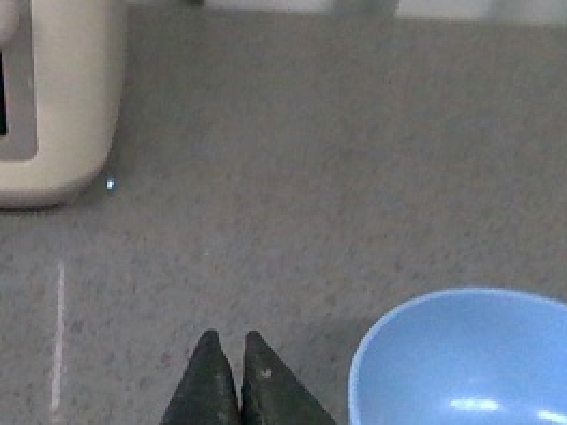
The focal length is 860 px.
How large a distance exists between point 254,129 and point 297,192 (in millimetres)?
70

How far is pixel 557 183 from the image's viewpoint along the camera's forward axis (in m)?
0.544

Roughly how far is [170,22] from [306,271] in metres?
0.298

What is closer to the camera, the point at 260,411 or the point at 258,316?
the point at 260,411

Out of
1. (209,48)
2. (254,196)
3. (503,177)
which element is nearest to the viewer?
(254,196)

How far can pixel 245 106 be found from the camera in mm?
575

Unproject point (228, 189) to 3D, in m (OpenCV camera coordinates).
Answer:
(-0.032, -0.013, 0.497)

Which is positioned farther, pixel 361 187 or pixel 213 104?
pixel 213 104

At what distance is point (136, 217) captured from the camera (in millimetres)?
466

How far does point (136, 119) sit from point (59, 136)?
0.134 meters

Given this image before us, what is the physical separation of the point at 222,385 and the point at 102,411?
11.39 inches

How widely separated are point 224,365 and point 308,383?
303 millimetres

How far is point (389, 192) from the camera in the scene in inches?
20.26

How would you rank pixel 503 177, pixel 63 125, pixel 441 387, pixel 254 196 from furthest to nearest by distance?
pixel 503 177 → pixel 254 196 → pixel 63 125 → pixel 441 387

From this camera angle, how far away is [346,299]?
17.19 inches

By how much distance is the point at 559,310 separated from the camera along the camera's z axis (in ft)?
1.210

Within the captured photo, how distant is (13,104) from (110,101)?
6.4cm

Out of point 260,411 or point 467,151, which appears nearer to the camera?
point 260,411

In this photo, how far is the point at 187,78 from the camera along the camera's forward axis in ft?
1.955

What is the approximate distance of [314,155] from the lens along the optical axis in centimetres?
53.6

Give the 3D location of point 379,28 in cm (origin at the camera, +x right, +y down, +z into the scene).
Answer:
(7.3, -14.4, 69.0)

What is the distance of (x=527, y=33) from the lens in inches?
28.03

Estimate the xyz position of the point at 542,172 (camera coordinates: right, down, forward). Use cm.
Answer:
(15.4, -2.5, 55.1)
